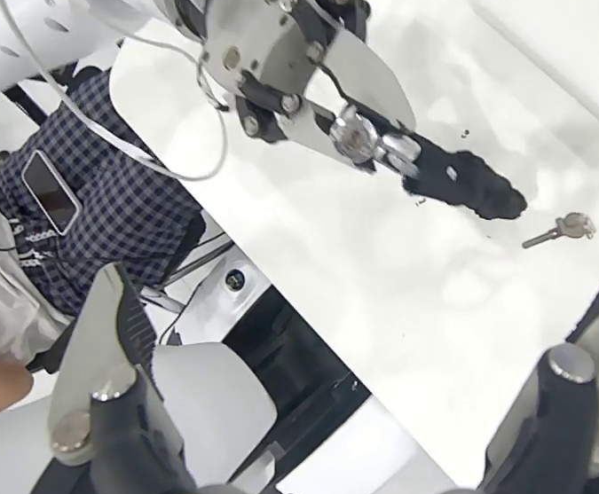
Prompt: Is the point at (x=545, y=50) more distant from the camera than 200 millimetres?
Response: yes

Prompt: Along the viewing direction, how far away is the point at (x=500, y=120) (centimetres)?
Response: 38.4 centimetres

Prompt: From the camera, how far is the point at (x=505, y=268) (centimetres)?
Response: 40.3 centimetres

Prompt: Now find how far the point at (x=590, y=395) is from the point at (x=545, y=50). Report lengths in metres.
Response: 0.351 metres

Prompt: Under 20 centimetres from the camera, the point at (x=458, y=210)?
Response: no

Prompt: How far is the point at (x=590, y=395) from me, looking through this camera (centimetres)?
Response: 7.2 centimetres

